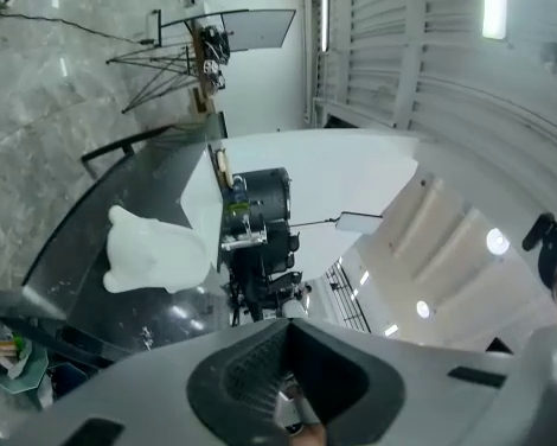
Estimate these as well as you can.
Q1. Is point 148,301 located more distant from the camera compared to point 370,155?
A1. No

Q2. How far is it from point 370,155 over to point 173,166 (centimeters)? Round it.
A2. 183cm

Q3. Given point 202,298 and point 173,166, return the one closer to the camera.
A3. That would be point 173,166.

